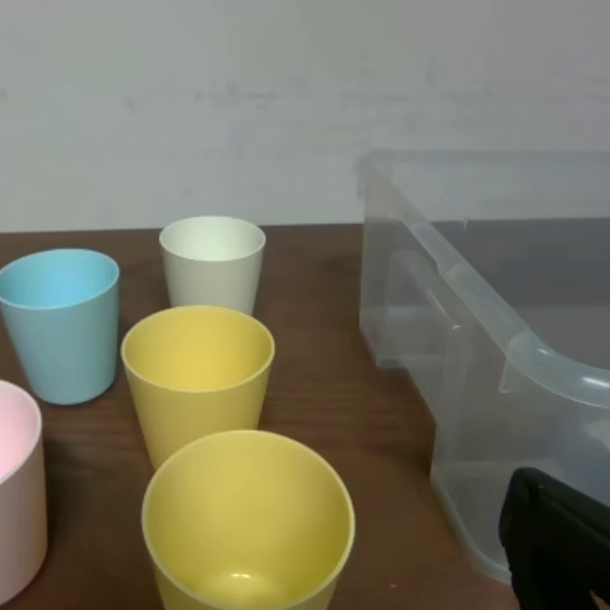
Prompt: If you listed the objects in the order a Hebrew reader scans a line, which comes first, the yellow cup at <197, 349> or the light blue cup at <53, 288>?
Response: the yellow cup

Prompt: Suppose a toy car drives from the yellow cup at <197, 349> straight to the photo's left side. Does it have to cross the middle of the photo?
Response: no

